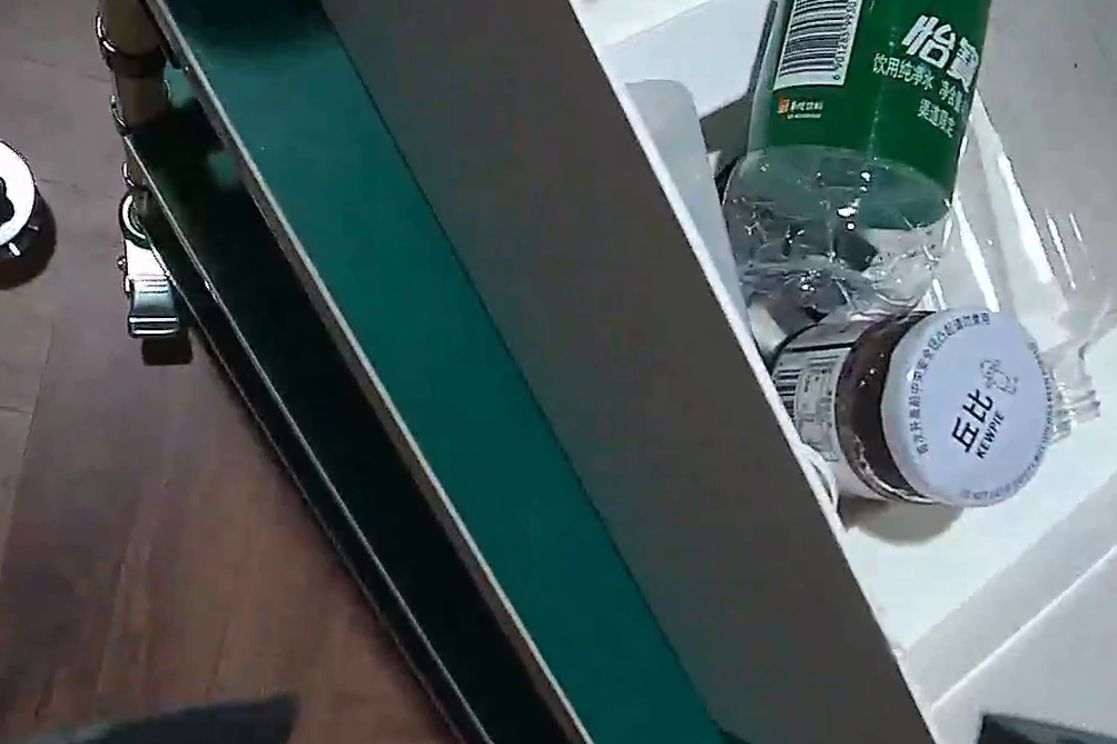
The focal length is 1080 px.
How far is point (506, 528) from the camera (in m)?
0.341
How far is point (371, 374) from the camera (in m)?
0.326
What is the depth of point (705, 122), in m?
0.333
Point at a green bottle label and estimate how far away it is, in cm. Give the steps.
Location: (870, 53)
Opposite edges: (766, 25), (978, 71)
Size in the image = sqrt((978 - 766)^2 + (71 - 25)^2) = 217 px
True size: about 6.0 cm
Depth = focal length * true size / size in the image = 1080 * 6.0 / 217 = 29.9 cm
